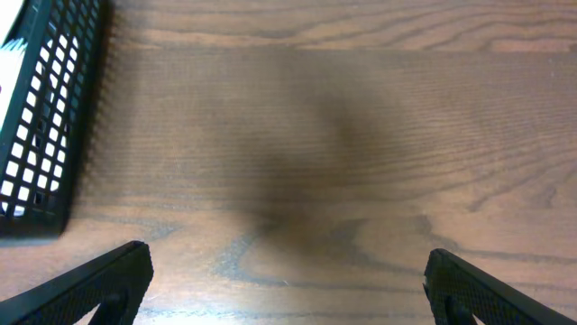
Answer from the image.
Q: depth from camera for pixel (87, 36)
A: The camera is 0.265 meters from pixel (87, 36).
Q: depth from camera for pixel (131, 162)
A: The camera is 0.256 meters from pixel (131, 162).
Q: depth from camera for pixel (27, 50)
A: The camera is 0.195 meters from pixel (27, 50).
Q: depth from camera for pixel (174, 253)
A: The camera is 0.234 meters from pixel (174, 253).
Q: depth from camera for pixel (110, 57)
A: The camera is 0.289 meters from pixel (110, 57).
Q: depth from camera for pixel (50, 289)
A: The camera is 0.065 meters from pixel (50, 289).
